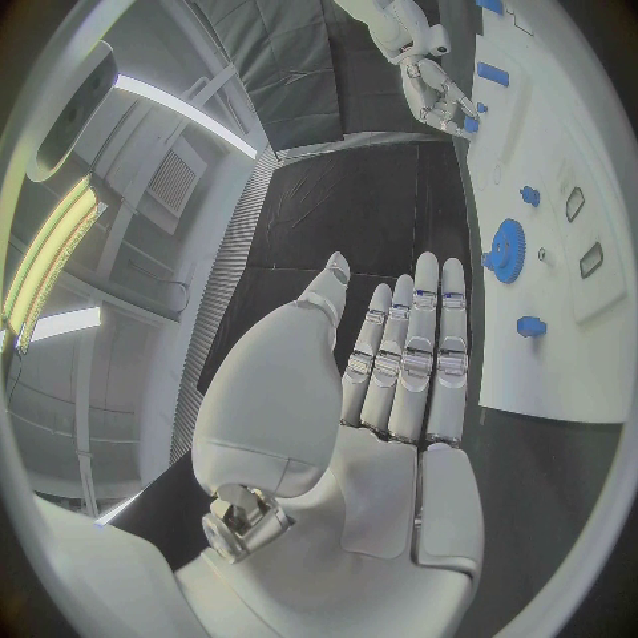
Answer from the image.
How far does the camera sit from the point at <222, 201>, in inches? Roughly is fine.
=> 65 in.
I'm trying to tell which is farther from the camera, the point at <410, 219> or the point at <225, 309>.
=> The point at <225, 309>.
What's the z-distance of the point at <351, 328> from the camera, in inches? Roughly is fine.
=> 29 in.
